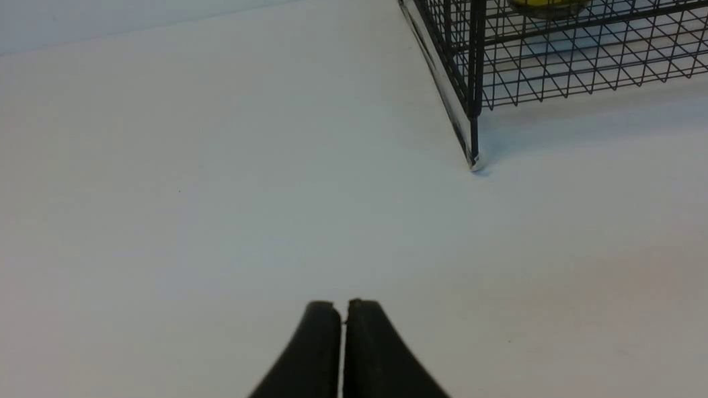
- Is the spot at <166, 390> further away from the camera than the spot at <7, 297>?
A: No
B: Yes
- A
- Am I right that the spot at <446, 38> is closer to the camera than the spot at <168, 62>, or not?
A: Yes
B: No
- A
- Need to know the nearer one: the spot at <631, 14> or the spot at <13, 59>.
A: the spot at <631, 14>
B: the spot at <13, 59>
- A
